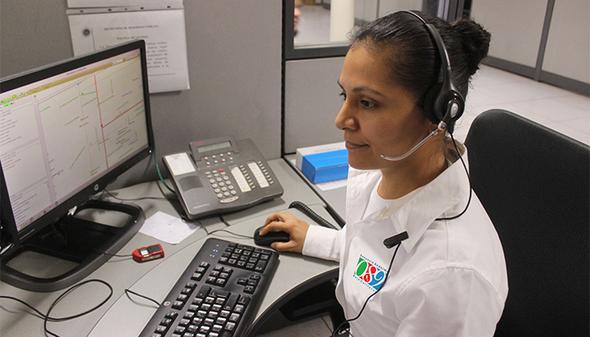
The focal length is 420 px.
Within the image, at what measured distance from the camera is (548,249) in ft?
2.83

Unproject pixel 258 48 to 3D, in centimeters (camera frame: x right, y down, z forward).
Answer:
(-12, -39, 139)

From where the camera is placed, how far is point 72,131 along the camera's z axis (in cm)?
97

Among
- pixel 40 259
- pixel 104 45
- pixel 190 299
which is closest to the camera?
pixel 190 299

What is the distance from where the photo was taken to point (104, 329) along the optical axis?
79 centimetres

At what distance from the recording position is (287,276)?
0.95 m

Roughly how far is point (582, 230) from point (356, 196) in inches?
17.2

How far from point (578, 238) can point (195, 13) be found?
113 cm

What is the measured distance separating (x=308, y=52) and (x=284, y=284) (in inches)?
33.8

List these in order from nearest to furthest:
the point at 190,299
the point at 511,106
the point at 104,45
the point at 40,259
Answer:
1. the point at 190,299
2. the point at 40,259
3. the point at 104,45
4. the point at 511,106

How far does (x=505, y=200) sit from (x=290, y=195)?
0.60 metres

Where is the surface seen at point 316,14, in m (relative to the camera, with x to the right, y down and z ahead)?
(0.18, -1.29, 3.57)

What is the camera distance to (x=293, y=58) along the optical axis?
146cm

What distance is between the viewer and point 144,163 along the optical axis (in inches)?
54.4

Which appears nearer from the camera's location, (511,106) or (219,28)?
(219,28)

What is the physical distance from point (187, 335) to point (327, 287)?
0.80 metres

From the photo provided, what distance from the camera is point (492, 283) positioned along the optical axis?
0.66 metres

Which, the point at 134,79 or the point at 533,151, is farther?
the point at 134,79

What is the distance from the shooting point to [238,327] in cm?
79

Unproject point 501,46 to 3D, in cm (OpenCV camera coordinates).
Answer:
(233, -137, 478)

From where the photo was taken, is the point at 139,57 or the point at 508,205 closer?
the point at 508,205

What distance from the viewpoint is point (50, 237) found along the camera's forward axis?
3.52 ft

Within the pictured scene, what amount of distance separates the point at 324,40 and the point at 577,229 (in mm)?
1037
